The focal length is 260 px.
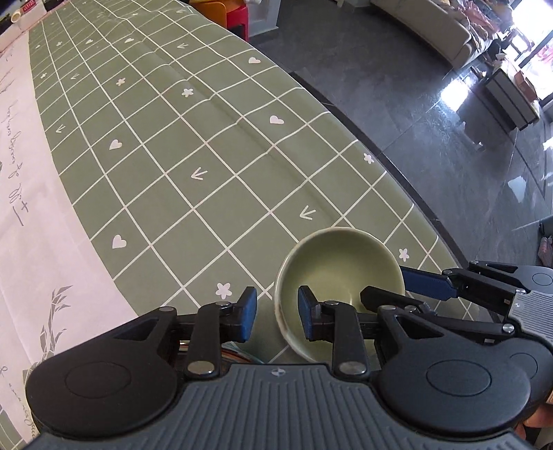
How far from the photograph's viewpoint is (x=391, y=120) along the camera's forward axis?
49.46 inches

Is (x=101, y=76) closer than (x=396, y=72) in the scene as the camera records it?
Yes

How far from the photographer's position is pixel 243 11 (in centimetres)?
67.2

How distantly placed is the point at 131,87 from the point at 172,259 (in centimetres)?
22.5

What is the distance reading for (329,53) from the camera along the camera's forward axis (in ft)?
4.410

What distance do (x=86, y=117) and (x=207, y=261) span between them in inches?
9.46

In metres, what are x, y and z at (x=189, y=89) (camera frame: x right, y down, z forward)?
(-0.101, -0.163, 0.252)

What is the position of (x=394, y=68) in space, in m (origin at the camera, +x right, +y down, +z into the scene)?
(0.824, -1.143, 1.413)

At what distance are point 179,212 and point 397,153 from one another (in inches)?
50.01

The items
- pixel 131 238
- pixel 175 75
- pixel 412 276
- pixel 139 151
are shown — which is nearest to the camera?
pixel 412 276

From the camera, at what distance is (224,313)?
100mm

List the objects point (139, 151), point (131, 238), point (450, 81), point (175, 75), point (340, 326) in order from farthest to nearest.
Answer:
point (450, 81) > point (175, 75) > point (139, 151) > point (131, 238) > point (340, 326)

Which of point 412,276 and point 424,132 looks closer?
point 412,276

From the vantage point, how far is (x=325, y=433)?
0.128 ft

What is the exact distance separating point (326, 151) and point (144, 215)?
187 millimetres

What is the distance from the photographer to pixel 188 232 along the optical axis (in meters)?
0.213

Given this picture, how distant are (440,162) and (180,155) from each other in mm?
1494

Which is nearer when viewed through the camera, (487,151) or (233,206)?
(233,206)

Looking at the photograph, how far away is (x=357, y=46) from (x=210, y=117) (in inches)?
70.59

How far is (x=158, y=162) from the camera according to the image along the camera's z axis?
0.225m

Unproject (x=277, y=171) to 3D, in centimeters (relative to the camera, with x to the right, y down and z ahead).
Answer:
(-0.1, -5.7, 23.9)

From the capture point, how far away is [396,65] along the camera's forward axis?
4.705 ft

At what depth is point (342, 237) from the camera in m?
0.171
